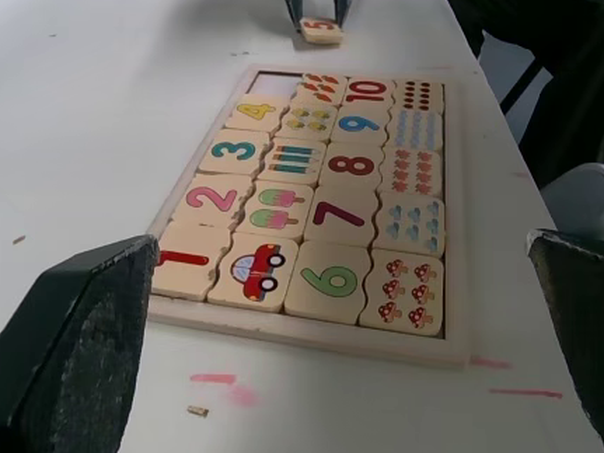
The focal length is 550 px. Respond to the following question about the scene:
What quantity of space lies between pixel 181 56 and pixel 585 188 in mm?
317

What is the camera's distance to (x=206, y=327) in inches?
7.66

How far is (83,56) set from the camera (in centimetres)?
36.5

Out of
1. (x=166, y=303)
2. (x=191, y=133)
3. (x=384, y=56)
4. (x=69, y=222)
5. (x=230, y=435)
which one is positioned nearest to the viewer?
(x=230, y=435)

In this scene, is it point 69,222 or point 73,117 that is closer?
point 69,222

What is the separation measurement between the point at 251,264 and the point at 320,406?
0.062 m

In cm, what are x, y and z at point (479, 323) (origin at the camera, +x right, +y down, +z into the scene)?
(6.2, 3.4, 19.7)

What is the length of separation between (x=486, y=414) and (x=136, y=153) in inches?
7.86

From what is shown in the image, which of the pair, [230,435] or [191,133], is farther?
[191,133]

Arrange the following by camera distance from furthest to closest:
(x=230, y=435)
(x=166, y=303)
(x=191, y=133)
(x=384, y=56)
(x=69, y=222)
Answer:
(x=384, y=56) → (x=191, y=133) → (x=69, y=222) → (x=166, y=303) → (x=230, y=435)

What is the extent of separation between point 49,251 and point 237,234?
0.253ft

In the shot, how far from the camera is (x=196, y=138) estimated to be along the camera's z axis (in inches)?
11.37

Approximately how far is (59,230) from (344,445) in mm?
148

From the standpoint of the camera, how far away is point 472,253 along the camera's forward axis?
8.79 inches

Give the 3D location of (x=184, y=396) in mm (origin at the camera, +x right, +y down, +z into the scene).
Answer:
(-37, 53, 176)

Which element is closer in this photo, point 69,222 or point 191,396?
point 191,396

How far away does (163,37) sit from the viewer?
38.9 centimetres

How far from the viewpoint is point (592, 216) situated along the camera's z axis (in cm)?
41.0

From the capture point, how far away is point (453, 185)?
0.251 metres

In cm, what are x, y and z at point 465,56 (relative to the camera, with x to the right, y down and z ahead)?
(10.9, -11.3, 36.3)

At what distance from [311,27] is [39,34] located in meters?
0.200

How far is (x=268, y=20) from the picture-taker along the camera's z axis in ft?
1.345

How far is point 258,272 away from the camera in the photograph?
0.209 meters
